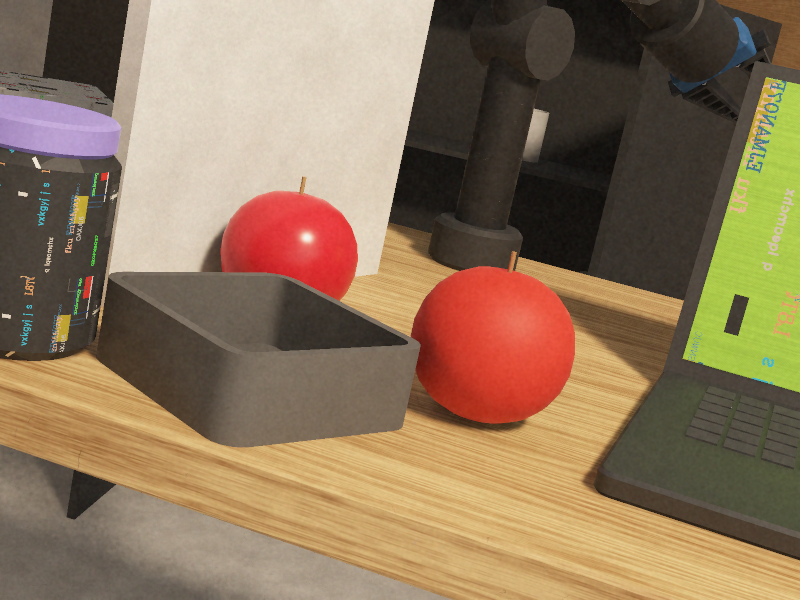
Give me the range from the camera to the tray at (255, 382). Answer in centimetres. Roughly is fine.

51cm.

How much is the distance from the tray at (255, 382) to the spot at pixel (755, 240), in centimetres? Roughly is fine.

36cm.

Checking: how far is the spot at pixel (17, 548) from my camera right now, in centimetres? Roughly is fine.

179cm.

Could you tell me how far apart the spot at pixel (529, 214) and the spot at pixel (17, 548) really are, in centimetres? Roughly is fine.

109cm.

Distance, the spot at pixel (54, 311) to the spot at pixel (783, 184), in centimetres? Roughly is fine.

43cm.

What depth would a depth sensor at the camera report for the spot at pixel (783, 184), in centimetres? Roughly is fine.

73cm.

